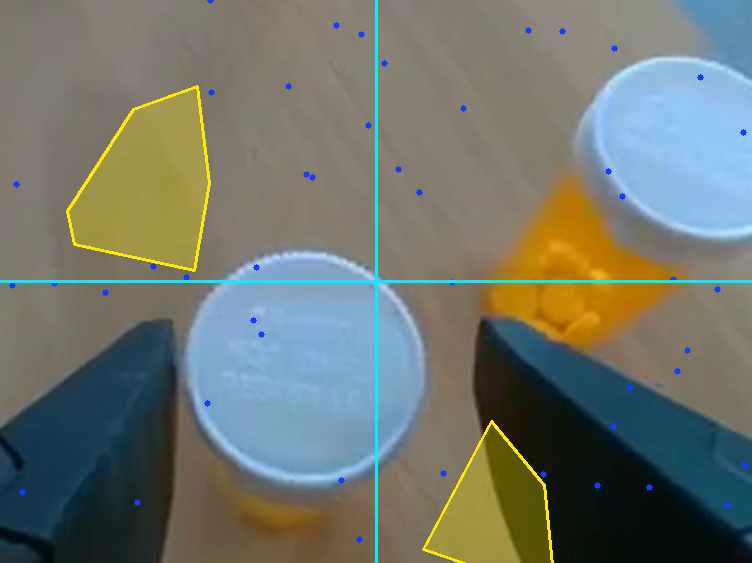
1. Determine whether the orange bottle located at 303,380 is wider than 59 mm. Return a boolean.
False
